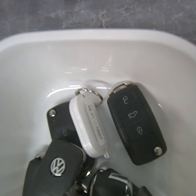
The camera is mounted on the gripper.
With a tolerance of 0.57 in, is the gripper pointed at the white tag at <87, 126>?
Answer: no
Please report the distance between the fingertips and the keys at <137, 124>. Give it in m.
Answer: 0.053 m
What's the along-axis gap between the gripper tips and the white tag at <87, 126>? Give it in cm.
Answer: 3.1 cm
